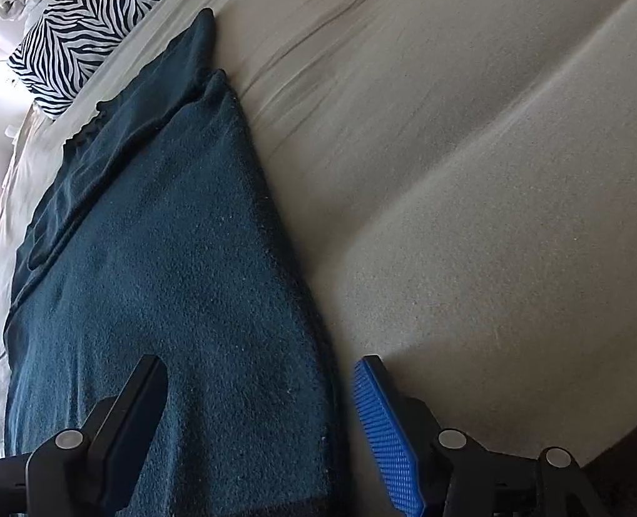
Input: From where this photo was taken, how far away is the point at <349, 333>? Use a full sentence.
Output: Judging by eye, the point at <349, 333> is 16.1 cm from the camera.
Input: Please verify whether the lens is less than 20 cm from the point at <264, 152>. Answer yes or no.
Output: No
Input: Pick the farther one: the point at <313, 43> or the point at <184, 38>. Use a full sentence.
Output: In this photo, of the point at <313, 43> and the point at <184, 38>, the more distant one is the point at <184, 38>.
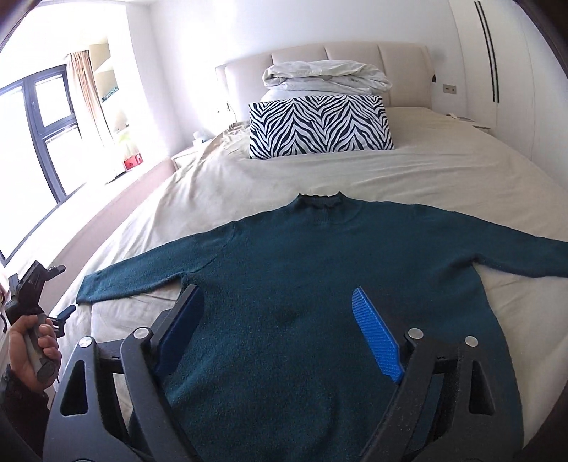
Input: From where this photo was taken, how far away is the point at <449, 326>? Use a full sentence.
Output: Judging by eye, the point at <449, 326> is 19.2 cm from the camera.
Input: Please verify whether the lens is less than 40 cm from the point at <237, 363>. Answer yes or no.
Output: Yes
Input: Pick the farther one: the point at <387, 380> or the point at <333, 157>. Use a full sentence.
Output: In this photo, of the point at <387, 380> and the point at <333, 157>, the more distant one is the point at <333, 157>.
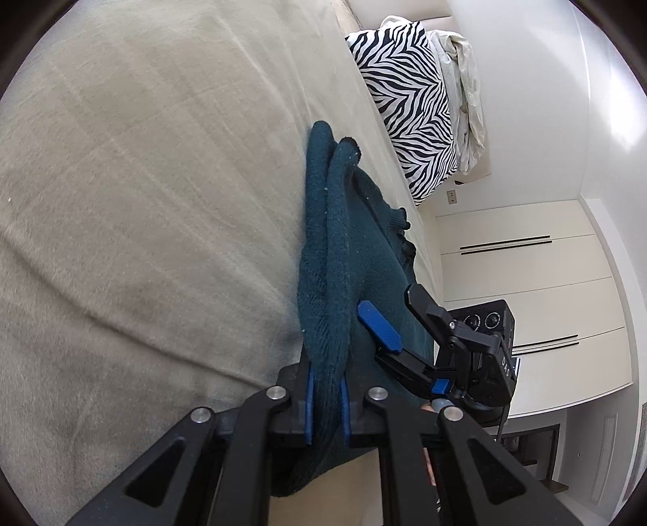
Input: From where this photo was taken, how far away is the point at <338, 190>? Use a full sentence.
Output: Judging by eye, the point at <338, 190> is 15.6 cm from the camera.
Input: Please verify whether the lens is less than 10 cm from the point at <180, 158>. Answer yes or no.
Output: Yes
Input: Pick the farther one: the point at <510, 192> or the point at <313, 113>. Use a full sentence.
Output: In this photo, of the point at <510, 192> and the point at <313, 113>, the more distant one is the point at <510, 192>.
